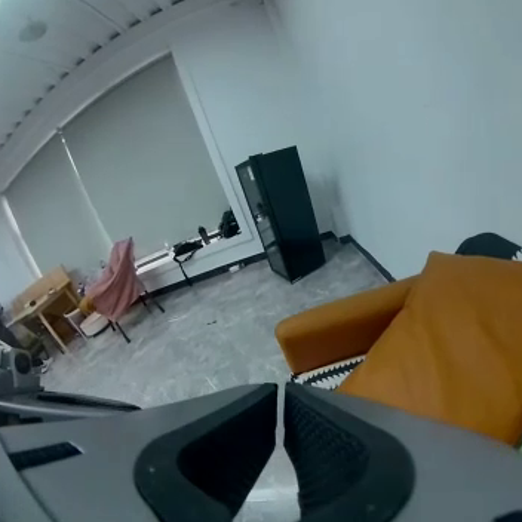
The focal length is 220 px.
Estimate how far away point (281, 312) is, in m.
1.633
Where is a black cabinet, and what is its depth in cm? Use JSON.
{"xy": [282, 209], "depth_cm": 165.9}
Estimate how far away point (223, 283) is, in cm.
238.0
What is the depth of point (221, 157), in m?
2.039
